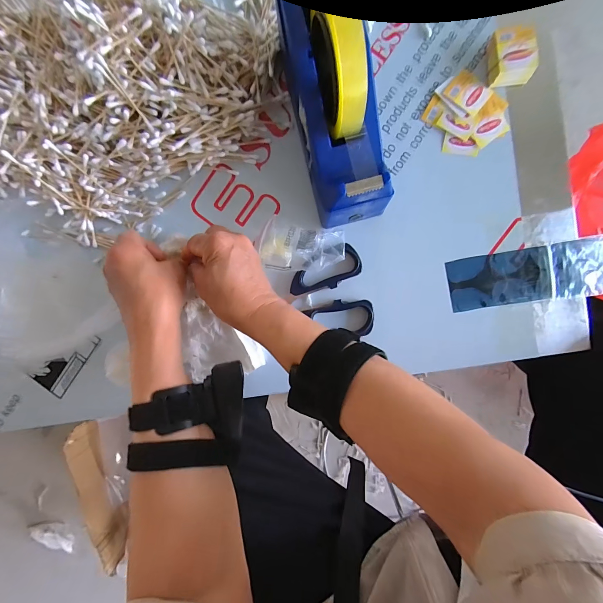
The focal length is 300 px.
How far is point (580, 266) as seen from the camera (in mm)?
333

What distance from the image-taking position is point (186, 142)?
312mm

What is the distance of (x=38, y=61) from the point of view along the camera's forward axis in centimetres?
33.8

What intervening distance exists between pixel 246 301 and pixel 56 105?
0.31m

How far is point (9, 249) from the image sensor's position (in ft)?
1.17

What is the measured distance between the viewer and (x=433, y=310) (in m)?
0.36

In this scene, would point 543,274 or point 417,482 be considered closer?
point 417,482

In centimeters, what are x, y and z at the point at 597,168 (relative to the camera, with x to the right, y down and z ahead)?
(48.8, -21.9, 49.2)

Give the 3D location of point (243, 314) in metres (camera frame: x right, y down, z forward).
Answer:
(-0.050, 0.012, 0.260)

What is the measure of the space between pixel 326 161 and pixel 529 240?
0.25 meters

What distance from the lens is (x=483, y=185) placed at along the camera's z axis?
338 mm

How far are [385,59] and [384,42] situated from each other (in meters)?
0.02

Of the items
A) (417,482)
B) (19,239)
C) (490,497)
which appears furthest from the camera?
(19,239)

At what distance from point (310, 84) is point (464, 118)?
0.19 metres

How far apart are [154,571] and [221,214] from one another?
0.33 m

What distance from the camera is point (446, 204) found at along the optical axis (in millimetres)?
346

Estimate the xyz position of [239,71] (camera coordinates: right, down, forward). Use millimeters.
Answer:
(-67, -249, 323)

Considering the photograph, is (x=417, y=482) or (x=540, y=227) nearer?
(x=417, y=482)

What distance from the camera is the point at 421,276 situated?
354 millimetres

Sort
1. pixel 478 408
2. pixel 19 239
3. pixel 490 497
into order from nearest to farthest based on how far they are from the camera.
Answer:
pixel 490 497, pixel 19 239, pixel 478 408

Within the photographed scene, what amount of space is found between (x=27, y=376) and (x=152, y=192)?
0.914 feet

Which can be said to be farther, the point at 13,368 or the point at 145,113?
the point at 13,368

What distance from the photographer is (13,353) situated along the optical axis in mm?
361
